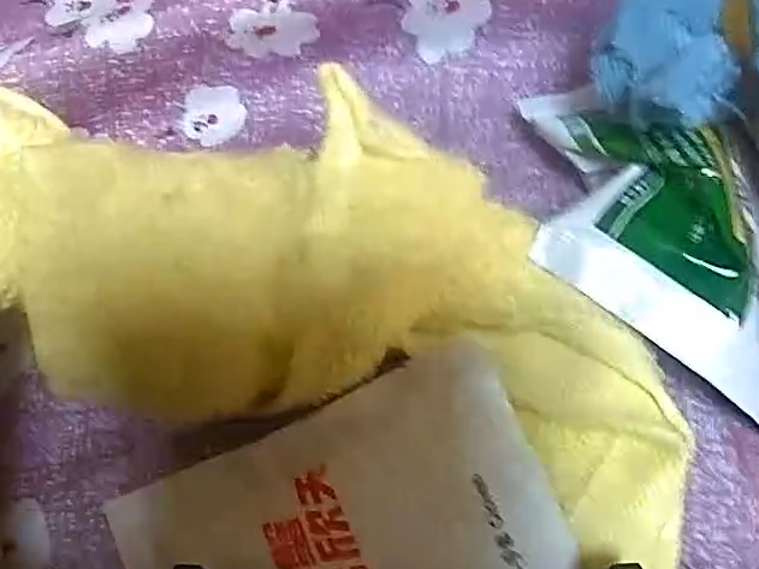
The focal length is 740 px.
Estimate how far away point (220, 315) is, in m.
0.104
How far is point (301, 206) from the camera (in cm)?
10.6
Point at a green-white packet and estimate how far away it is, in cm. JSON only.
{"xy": [659, 241], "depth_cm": 11.5}
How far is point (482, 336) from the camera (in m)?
0.120
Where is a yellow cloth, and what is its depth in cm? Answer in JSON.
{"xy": [178, 285], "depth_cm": 10.1}
